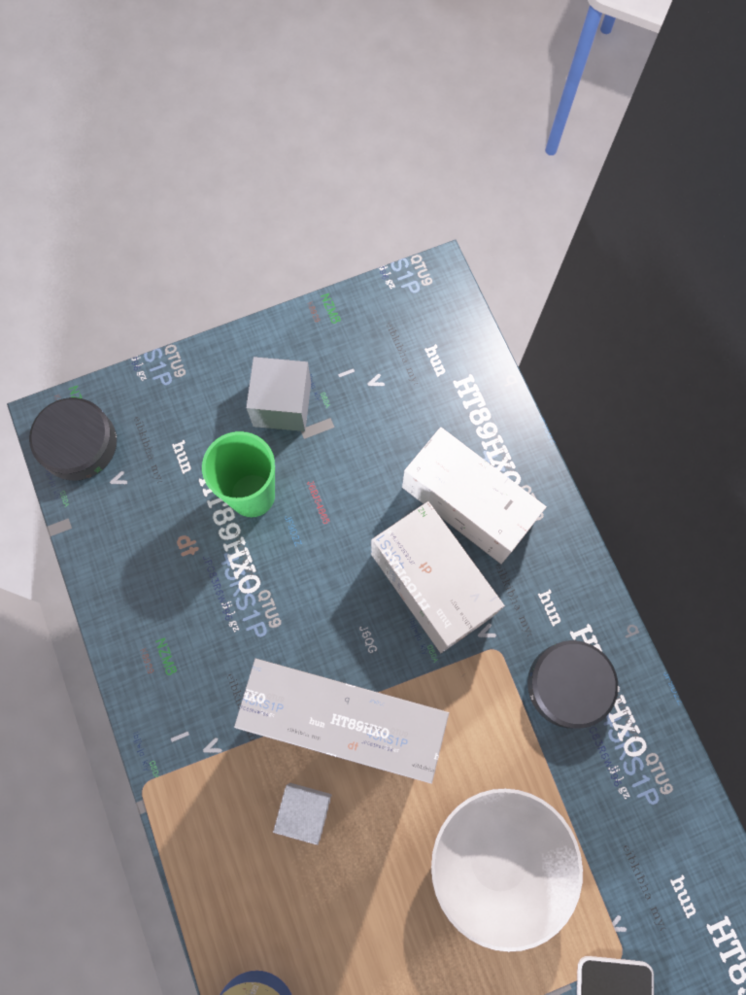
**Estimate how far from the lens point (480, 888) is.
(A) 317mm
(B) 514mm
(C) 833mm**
(C) 833mm

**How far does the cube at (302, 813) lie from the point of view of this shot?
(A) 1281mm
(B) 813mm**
(B) 813mm

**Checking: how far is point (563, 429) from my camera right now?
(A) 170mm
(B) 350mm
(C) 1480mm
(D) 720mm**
(C) 1480mm

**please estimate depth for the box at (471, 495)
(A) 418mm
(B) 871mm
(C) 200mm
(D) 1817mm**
(B) 871mm

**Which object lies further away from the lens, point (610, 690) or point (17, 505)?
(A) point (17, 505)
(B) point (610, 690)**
(A) point (17, 505)

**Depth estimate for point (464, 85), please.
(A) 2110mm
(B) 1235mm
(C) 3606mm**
(A) 2110mm

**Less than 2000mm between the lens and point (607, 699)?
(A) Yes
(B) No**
(A) Yes

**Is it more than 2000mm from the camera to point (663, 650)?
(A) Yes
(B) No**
(B) No

